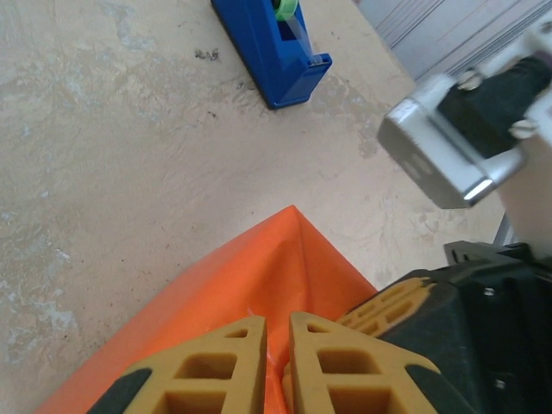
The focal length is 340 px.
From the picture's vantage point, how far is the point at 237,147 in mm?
337

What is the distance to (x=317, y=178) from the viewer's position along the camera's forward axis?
376mm

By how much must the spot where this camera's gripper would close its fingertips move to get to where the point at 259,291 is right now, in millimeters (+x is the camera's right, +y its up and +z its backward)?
(-6, 0, -41)

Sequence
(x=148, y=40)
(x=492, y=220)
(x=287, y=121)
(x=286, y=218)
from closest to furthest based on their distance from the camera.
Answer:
(x=286, y=218), (x=148, y=40), (x=287, y=121), (x=492, y=220)

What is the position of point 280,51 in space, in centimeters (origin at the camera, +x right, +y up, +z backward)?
(0.8, 15.6, -34.0)

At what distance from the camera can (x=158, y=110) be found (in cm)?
30.8

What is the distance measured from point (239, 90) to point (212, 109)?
0.147 feet

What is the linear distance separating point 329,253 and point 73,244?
0.624ft

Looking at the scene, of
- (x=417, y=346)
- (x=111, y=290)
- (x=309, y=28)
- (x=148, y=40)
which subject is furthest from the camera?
(x=309, y=28)

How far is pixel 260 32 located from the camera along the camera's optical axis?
345 mm

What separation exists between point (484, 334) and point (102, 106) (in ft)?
0.997

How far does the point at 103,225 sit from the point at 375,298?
20.8 centimetres

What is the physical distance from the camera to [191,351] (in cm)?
7.1

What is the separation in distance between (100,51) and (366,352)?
0.334m

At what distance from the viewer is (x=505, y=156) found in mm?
97

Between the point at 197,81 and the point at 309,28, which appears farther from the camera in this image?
the point at 309,28

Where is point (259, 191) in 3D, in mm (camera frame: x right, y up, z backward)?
(-13, 13, -332)

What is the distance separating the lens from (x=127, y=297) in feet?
0.808

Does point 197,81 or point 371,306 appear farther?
point 197,81

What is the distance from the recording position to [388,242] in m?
0.398

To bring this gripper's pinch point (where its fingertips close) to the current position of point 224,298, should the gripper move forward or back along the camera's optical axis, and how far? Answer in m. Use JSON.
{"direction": "forward", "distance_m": 0.036}

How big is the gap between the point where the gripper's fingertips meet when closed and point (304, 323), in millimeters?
14

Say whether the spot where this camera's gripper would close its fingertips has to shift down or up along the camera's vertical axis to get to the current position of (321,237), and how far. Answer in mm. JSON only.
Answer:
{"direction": "up", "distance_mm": 19}

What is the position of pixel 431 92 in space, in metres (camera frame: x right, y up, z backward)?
(0.048, 0.034, -0.101)

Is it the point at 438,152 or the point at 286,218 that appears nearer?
the point at 438,152

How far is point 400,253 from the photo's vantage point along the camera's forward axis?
402 millimetres

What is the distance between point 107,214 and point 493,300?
0.252 meters
